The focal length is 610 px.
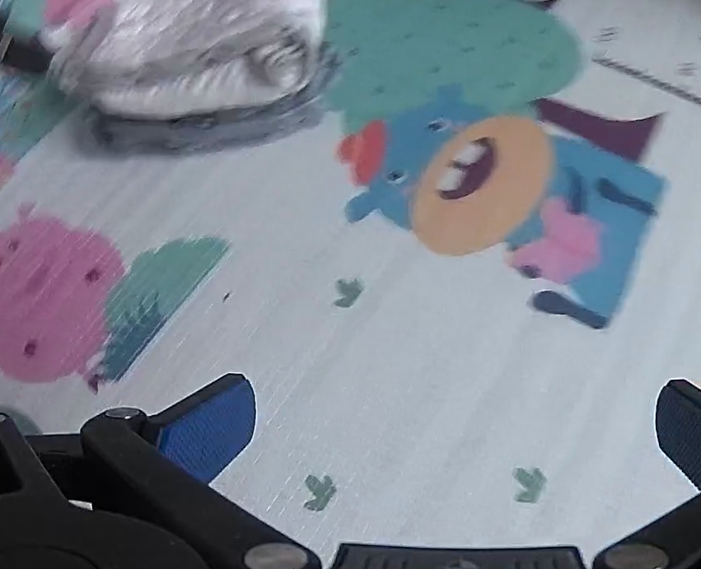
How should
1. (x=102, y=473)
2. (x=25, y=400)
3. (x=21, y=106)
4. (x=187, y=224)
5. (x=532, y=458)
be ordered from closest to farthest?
(x=102, y=473), (x=532, y=458), (x=25, y=400), (x=187, y=224), (x=21, y=106)

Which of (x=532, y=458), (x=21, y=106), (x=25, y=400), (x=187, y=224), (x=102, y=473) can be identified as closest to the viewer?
(x=102, y=473)

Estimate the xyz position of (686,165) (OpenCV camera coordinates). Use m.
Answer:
(0.300, -0.106, 0.483)

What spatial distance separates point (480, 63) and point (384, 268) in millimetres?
259

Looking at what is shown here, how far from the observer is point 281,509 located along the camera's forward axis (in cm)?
37.5

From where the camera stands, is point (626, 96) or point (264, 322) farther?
point (626, 96)

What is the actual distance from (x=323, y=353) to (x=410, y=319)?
67mm

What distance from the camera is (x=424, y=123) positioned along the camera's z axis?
53.7 centimetres

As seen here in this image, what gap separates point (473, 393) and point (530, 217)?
0.516 ft

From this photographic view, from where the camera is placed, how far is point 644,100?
53.0 centimetres

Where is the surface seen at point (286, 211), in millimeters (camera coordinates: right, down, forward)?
(-53, -59, 499)

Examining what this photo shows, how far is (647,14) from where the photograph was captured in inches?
23.90

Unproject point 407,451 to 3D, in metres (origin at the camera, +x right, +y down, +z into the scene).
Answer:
(0.034, 0.109, 0.386)

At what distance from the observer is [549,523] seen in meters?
0.35

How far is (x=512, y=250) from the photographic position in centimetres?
45.7

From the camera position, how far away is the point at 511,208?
47.7 centimetres

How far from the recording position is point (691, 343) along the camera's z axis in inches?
15.60

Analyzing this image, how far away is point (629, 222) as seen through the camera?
1.503ft

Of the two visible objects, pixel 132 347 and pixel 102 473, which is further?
pixel 132 347

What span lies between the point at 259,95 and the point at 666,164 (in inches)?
13.98

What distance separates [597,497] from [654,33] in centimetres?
52.0

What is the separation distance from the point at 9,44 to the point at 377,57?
17.78 inches

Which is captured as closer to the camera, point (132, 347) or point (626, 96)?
point (132, 347)
